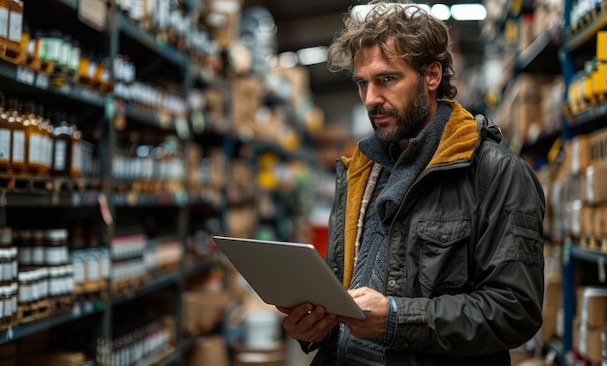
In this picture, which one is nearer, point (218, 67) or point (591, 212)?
point (591, 212)

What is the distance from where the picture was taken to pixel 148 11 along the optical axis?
146 inches

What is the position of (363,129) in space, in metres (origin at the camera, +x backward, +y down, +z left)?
(-14.42, -1.21, -1.36)

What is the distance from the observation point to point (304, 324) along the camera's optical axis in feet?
5.91

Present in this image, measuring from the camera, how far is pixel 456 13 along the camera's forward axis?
13.7 m

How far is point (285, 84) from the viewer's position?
28.7 feet

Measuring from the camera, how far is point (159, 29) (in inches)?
157

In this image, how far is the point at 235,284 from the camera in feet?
20.2

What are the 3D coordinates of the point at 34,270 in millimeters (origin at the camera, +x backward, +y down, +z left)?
(-2576, 354, 1093)

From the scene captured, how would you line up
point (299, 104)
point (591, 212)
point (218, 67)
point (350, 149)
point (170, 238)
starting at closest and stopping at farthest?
point (591, 212) < point (170, 238) < point (218, 67) < point (299, 104) < point (350, 149)

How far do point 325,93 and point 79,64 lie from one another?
1911 centimetres

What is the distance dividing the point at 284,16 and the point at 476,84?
633 cm

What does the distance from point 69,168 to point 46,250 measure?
379mm

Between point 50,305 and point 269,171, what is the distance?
18.0ft

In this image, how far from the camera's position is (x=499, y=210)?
1701mm

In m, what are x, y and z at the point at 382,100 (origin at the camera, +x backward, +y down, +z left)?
(-1.90, -0.25, -0.24)

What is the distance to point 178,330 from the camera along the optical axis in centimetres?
454

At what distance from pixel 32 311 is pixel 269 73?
544cm

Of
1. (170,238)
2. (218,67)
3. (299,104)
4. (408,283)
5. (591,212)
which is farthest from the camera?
(299,104)

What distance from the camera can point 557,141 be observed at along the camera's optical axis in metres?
4.50

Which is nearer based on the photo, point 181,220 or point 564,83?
point 564,83

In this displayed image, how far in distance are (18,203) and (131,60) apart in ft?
7.27

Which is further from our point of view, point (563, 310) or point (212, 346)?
point (212, 346)
